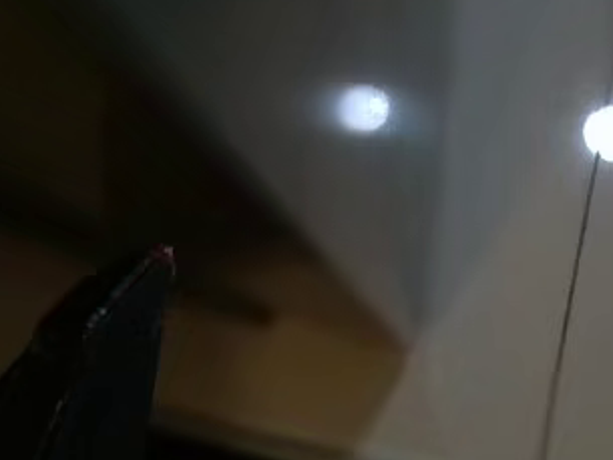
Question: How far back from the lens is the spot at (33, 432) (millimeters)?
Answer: approximately 76 millimeters

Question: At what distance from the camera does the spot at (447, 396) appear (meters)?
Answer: approximately 0.715 meters

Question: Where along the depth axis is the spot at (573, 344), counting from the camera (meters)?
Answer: approximately 0.697 meters

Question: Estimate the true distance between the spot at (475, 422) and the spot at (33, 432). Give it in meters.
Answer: approximately 0.672 meters

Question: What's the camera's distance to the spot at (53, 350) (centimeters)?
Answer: approximately 8.6 centimeters

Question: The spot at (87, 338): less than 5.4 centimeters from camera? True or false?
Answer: false

